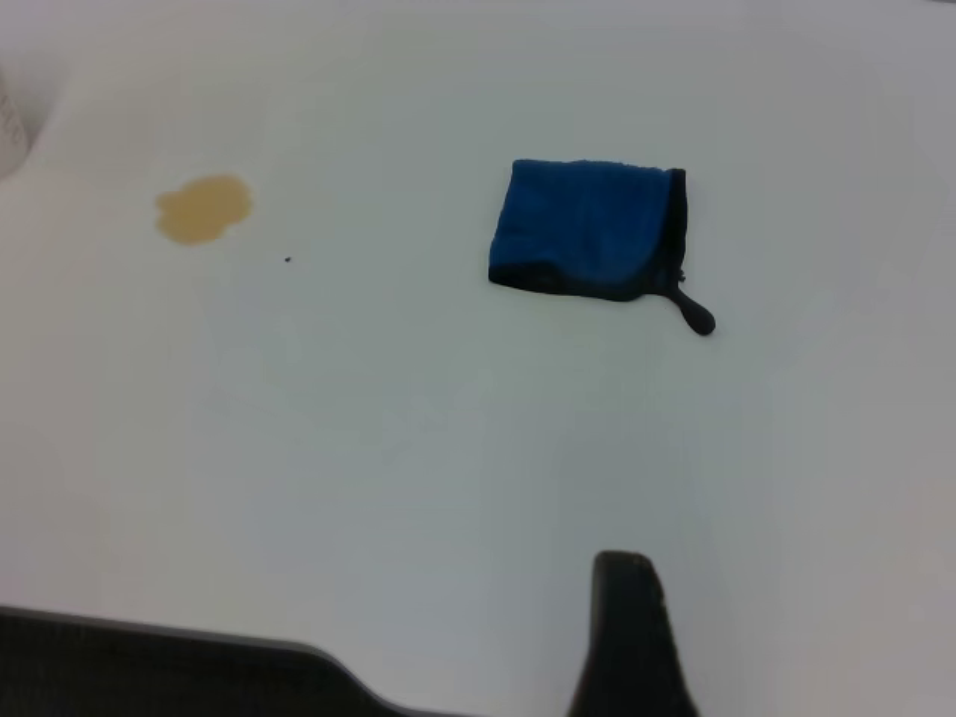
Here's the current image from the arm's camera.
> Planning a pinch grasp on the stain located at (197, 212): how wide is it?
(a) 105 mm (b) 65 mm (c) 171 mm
b
